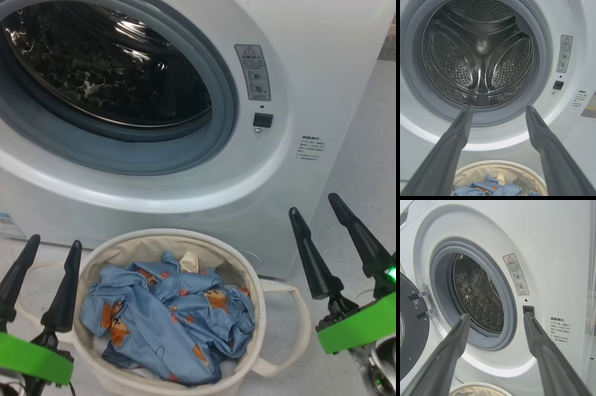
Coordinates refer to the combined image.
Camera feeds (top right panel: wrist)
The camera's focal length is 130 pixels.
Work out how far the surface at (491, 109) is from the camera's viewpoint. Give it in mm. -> 419
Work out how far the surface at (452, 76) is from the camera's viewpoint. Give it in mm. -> 692
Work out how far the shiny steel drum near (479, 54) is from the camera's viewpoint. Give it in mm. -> 646
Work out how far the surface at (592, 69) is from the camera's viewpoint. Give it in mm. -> 291
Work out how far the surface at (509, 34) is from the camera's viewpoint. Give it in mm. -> 555
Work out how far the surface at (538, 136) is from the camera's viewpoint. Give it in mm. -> 79
